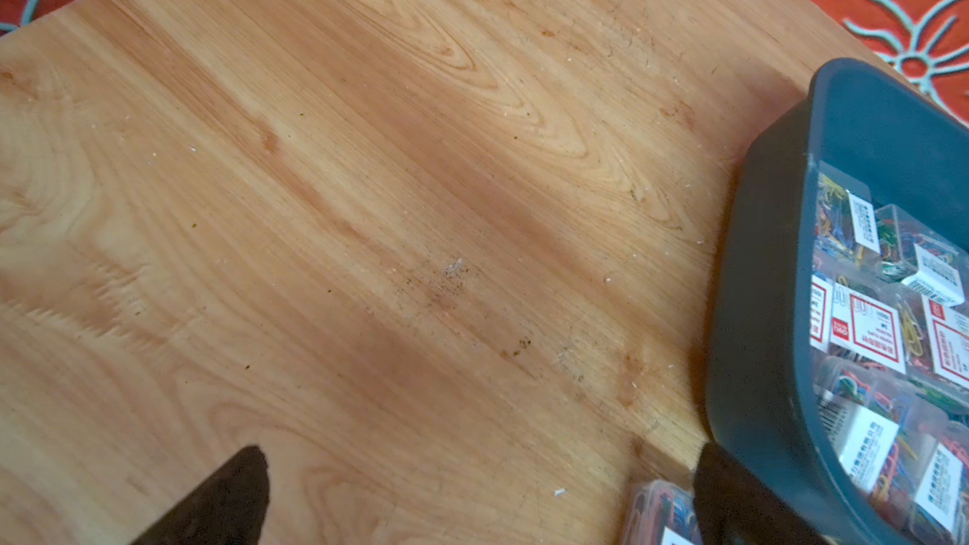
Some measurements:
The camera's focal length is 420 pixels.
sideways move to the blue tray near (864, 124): 25 centimeters right
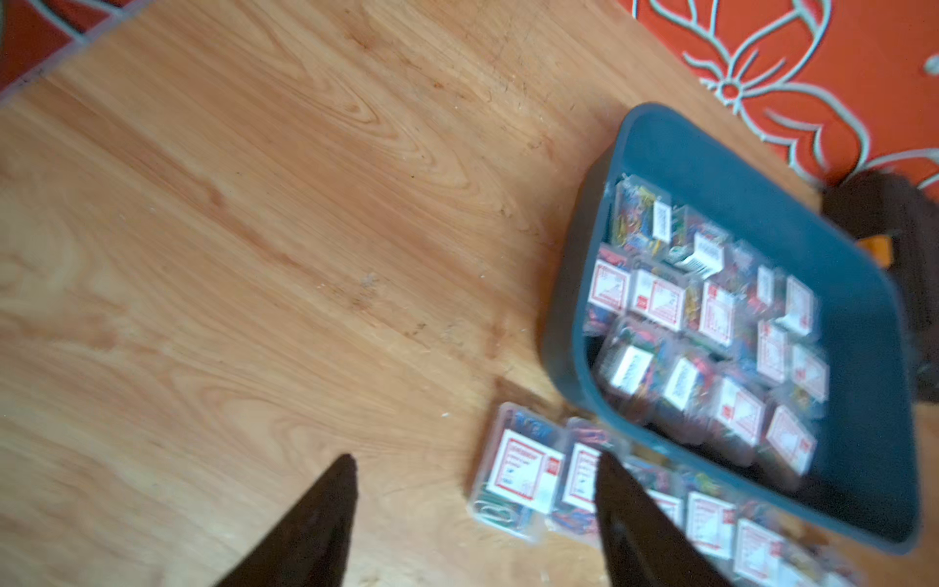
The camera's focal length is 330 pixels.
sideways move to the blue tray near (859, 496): 36 centimeters right
